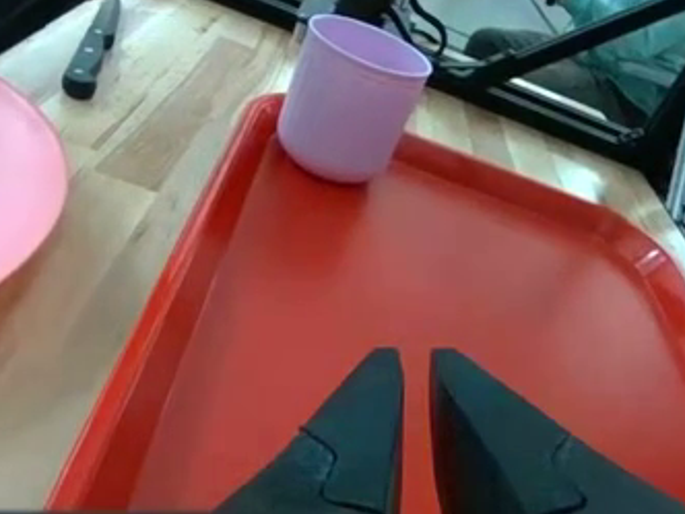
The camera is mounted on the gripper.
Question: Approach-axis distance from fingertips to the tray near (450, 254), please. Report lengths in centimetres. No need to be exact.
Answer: 33 cm

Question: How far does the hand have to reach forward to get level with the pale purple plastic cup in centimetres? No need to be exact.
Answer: 33 cm

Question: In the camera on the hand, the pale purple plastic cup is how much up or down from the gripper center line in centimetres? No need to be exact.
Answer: 3 cm up

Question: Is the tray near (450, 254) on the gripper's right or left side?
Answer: right

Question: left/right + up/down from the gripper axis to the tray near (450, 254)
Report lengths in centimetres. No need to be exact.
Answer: 5 cm right, 9 cm down

